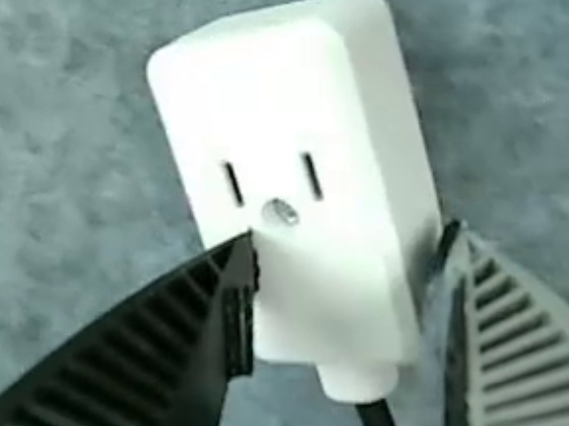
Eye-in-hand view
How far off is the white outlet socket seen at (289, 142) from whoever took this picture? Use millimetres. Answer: 116 mm
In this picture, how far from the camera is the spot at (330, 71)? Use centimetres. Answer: 10.9 cm
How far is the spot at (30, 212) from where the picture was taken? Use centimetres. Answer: 14.2 cm
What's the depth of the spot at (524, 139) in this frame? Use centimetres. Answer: 12.5 cm
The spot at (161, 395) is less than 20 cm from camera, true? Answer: yep
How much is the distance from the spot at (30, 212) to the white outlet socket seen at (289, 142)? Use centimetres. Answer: 4.9 cm
